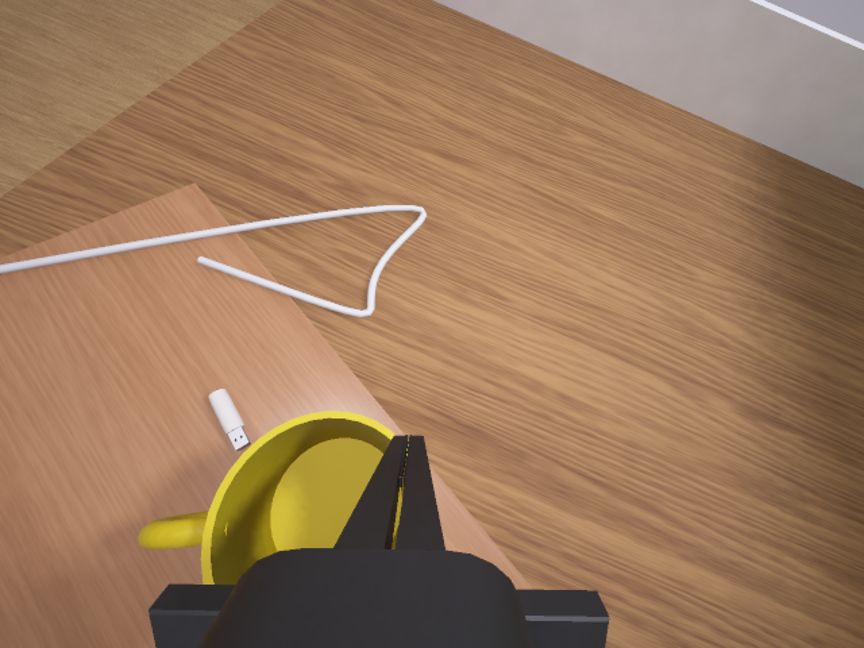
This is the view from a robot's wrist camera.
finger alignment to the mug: 8.0 cm left and 6.9 cm down
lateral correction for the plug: Left
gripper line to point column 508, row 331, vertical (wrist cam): 1.2 cm up
